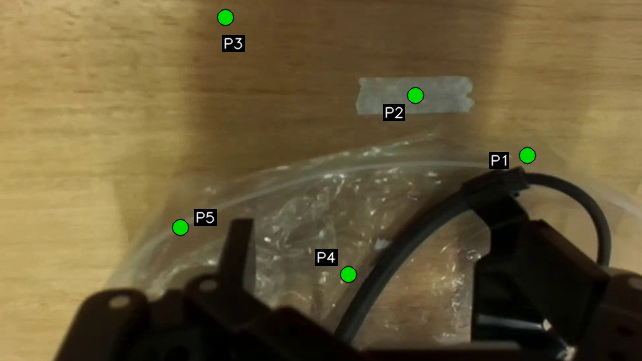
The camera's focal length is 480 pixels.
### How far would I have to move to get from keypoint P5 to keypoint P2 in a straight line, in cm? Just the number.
9.9

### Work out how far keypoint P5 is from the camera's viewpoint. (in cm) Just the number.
18.3

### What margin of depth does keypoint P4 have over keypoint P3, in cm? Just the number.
4.6

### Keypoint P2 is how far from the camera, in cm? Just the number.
17.2

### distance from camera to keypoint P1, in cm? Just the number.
18.9

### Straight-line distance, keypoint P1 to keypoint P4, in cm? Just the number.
8.3

